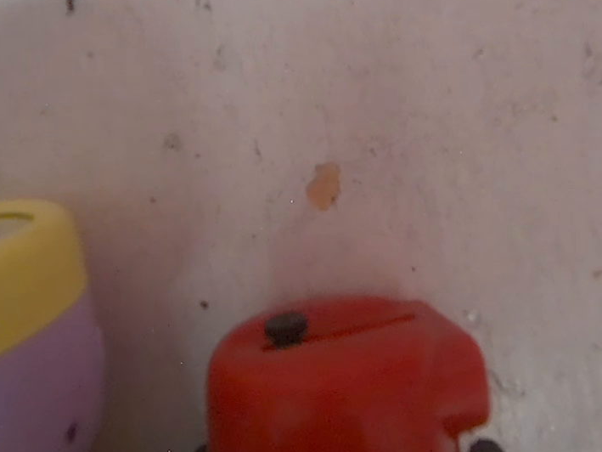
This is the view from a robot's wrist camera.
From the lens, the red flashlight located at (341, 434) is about 7 centimeters away.
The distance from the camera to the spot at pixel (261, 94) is 9 centimeters.
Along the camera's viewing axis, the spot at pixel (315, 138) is 10 centimeters out.
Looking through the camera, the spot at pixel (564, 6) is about 9 centimeters away.
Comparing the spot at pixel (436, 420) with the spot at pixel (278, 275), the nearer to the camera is the spot at pixel (436, 420).
